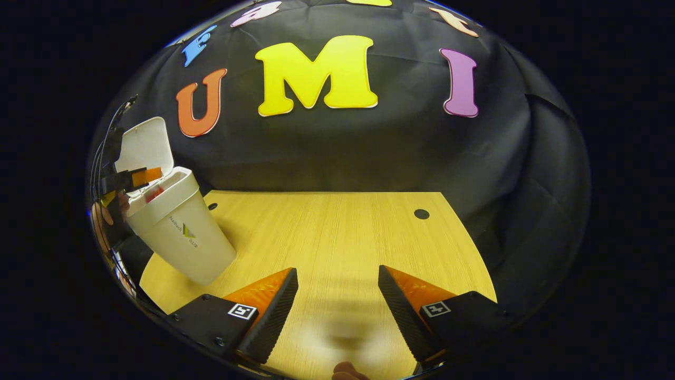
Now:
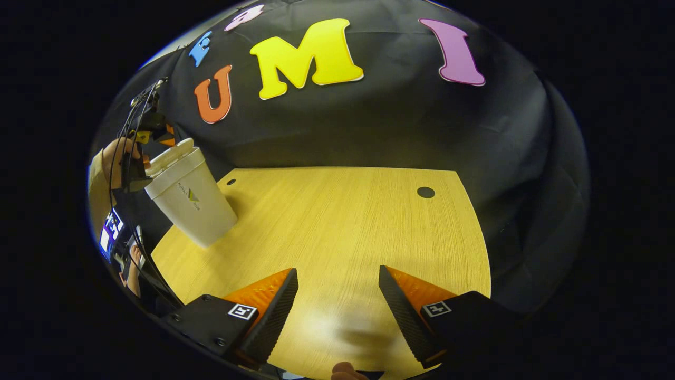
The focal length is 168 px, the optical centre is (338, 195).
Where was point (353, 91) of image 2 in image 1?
[363, 118]
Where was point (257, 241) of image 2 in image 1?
hidden
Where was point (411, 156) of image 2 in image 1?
[405, 181]
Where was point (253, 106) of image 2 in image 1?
[247, 121]
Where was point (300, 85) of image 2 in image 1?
[309, 105]
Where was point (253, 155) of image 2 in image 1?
[239, 177]
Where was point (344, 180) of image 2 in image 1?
[344, 205]
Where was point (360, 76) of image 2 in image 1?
[374, 103]
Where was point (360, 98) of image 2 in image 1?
[369, 126]
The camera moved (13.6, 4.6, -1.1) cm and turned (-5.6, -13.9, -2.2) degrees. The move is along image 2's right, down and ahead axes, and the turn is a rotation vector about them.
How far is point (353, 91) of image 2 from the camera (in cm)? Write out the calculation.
Same point in image 1: (363, 118)
Lens distortion: too large to triangulate
Depth ≈ 37.9 cm
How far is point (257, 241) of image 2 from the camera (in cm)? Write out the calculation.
Same point in image 1: hidden, so can't triangulate
Depth ≈ 39.6 cm
